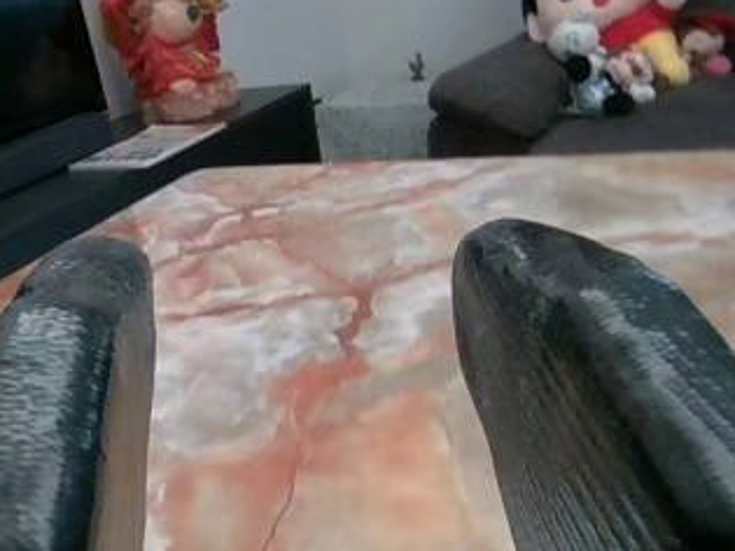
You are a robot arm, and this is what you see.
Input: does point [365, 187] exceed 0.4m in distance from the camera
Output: Yes.
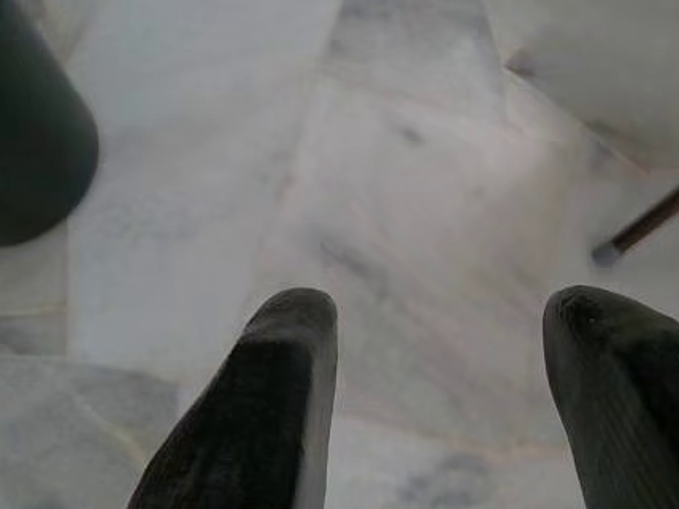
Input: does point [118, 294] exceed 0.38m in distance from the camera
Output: Yes.
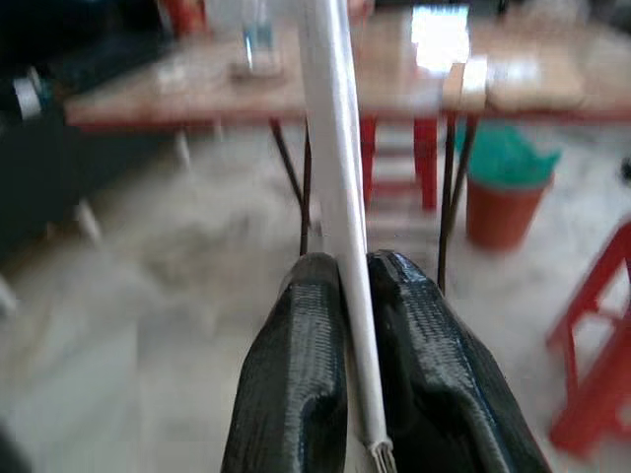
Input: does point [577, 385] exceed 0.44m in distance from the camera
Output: Yes.
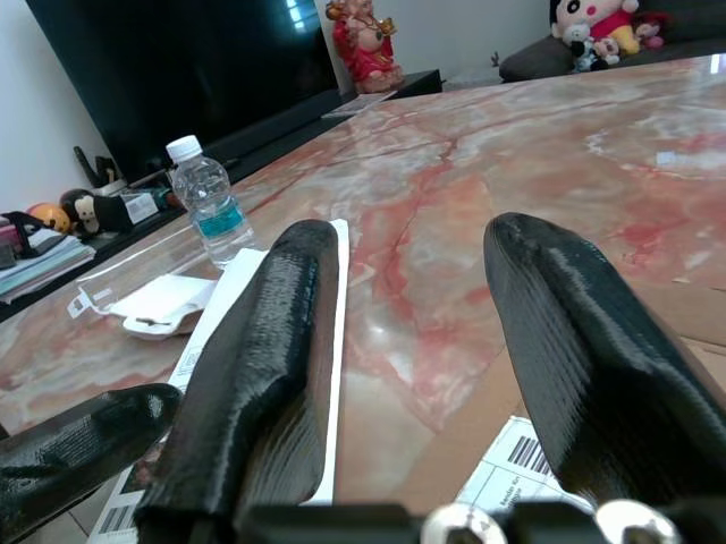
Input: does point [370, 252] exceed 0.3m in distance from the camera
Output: Yes.
